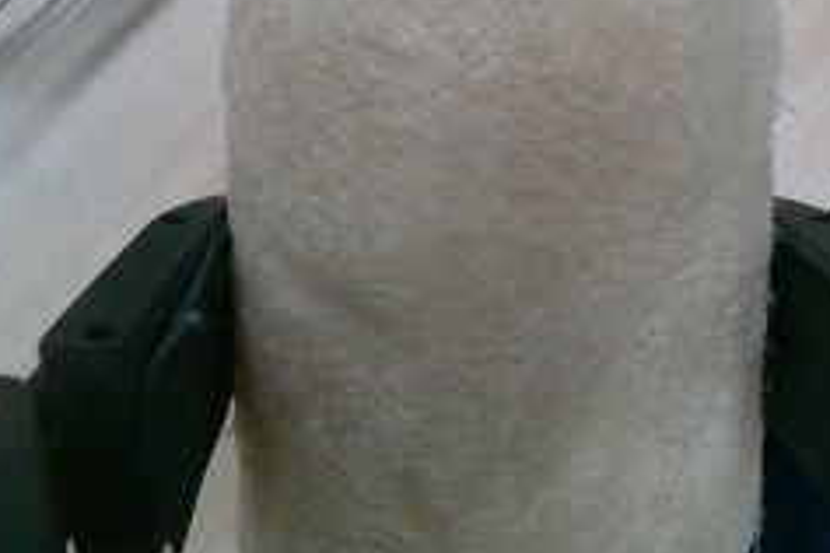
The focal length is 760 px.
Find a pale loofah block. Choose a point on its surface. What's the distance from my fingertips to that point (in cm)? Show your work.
Where the fingertips would meet: at (482, 246), depth ≈ 11.4 cm
Pale loofah block: at (499, 285), depth ≈ 7.1 cm
Ahead = object depth − fingertip depth = 7.1 − 11.4 = -4.3 cm
Right of the fingertips ≈ -0.2 cm
Down from the fingertips ≈ 0.1 cm
Distance = √(ahead² + right² + down²) = √((-4.3)² + (-0.2)² + 0.1²) = 4.3 cm
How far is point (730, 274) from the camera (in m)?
0.078
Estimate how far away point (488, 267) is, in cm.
7.0
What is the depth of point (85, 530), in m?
0.069
